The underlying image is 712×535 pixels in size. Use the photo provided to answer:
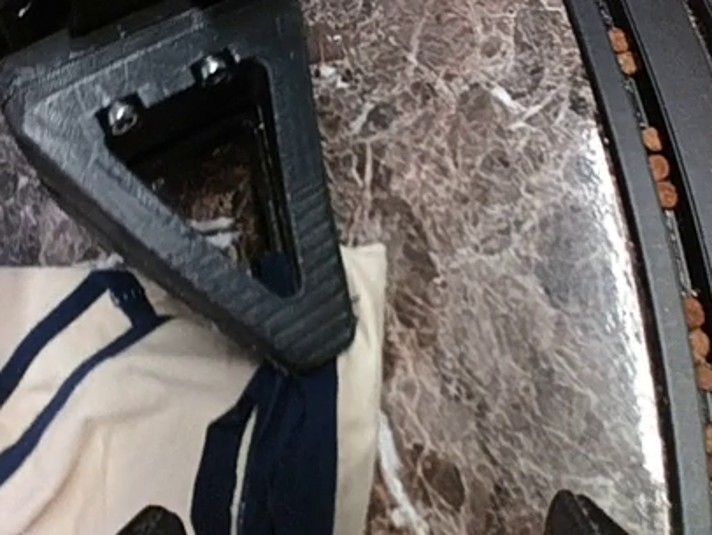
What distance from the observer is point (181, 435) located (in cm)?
14.4

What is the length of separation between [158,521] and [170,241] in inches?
2.08

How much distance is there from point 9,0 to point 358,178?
0.341 ft

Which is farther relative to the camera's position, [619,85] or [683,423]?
[619,85]

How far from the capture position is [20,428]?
0.516 ft

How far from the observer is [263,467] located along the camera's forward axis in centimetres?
13.1

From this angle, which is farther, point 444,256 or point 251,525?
point 444,256

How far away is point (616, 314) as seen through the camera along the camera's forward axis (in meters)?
0.143

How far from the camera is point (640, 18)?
16.4 cm

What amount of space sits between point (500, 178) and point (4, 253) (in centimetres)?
17.1

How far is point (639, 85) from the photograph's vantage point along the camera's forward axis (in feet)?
0.524

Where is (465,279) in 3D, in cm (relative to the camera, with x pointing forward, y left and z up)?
(15.5, -2.8, -0.3)

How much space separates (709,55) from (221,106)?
14.6cm

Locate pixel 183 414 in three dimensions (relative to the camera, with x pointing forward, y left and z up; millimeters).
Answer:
(145, 43, -38)

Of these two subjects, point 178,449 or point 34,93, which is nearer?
point 34,93

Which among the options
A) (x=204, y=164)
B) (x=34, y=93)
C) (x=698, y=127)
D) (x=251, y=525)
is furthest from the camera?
(x=204, y=164)

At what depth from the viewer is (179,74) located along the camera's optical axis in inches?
4.51

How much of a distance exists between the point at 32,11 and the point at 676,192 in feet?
0.544

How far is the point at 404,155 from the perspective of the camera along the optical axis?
169 millimetres

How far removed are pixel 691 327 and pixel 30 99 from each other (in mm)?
165

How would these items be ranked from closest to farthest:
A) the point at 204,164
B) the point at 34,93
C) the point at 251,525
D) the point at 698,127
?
the point at 34,93 → the point at 251,525 → the point at 698,127 → the point at 204,164

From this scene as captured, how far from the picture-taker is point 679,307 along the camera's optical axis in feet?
0.459

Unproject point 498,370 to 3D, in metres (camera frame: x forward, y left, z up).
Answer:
(0.146, -0.036, -0.026)
